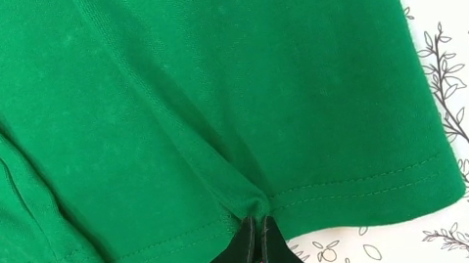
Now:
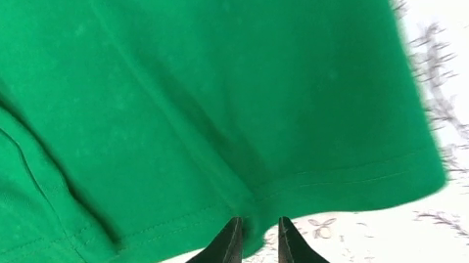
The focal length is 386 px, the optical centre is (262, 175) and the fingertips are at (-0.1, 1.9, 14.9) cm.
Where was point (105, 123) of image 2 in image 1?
[96, 137]
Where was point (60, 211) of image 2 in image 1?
[49, 232]
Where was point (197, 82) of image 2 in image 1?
[193, 91]
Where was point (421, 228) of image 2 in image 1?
[432, 249]
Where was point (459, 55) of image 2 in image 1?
[467, 65]
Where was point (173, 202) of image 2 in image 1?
[170, 220]
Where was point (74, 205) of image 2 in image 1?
[65, 226]
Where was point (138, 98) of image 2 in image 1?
[130, 109]
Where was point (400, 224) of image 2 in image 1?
[411, 245]
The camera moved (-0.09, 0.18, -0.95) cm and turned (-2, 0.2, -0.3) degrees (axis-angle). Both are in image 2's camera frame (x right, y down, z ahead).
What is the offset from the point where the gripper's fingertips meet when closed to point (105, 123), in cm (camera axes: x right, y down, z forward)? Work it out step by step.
In image 1: (96, 137)
Lens distortion: small
Without the rotation = (96, 137) rotated by (2, -0.2, 0.3) degrees = (94, 122)
Disparity in x = 94 − 105 = -11 px
Pixels from centre = 94 − 262 = -168 px
Depth = (focal length × move right − pixels from centre × move ahead) / disparity = (386 × (-0.09) − (-168) × (-0.95)) / (-11) = (-34.74 − 159.6) / (-11) = -194.34 / (-11) = 17.7 cm
Right of the camera = (x − centre x) × depth / focal length = (105 − 262) × 17.7 / 386 = -7.2 cm
Down from the camera = (y − centre y) × depth / focal length = (123 − 175) × 17.7 / 386 = -2.4 cm
Offset = (right, down, depth) − fingertips = (-7.2, -2.4, 17.7) − (-0.1, 1.9, 14.9) = (-7.1, -4.3, 2.8) cm
If I closed now, would that point be between the fingertips? no
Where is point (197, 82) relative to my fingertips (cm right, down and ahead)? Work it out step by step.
In image 1: (193, 91)
Lens distortion: small
Without the rotation = (193, 91) rotated by (2, -0.2, 0.3) degrees = (192, 76)
Disparity in y = 76 − 82 = -6 px, too small to triangulate
Depth by eye ≈ 15.4 cm
Right of the camera = (x − centre x) × depth / focal length = (197 − 262) × 15.4 / 386 = -2.6 cm
Down from the camera = (y − centre y) × depth / focal length = (82 − 175) × 15.4 / 386 = -3.7 cm
Offset = (right, down, depth) − fingertips = (-2.6, -3.7, 15.4) − (-0.1, 1.9, 14.9) = (-2.5, -5.6, 0.5) cm
If I closed now, would that point be between the fingertips? no
